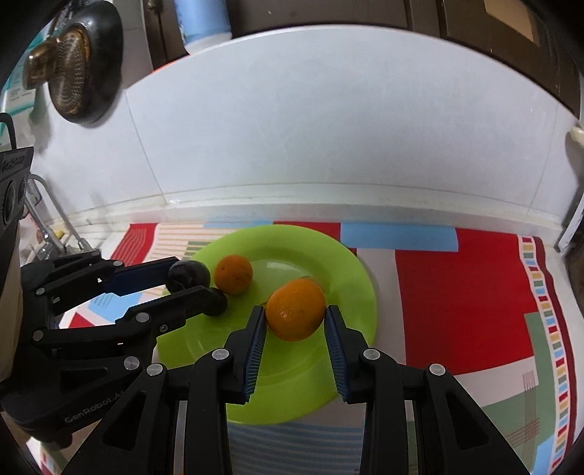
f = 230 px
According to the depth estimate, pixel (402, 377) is 6 centimeters from the camera.
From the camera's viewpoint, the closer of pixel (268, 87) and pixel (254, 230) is pixel (268, 87).
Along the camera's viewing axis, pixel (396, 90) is 16 centimeters out.
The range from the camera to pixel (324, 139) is 22 centimeters.
